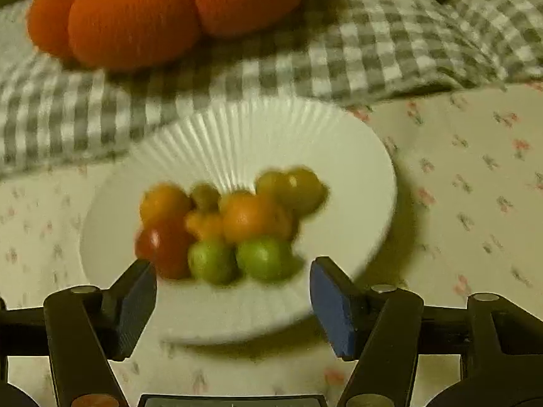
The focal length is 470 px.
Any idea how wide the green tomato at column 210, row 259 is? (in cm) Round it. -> 3 centimetres
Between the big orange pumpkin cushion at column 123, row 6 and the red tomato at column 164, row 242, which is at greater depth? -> The big orange pumpkin cushion is the farther one.
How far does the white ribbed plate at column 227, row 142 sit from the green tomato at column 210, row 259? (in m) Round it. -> 0.13 metres
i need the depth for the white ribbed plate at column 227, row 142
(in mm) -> Estimated at 373 millimetres.
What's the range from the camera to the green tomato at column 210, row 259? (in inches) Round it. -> 11 inches or so.
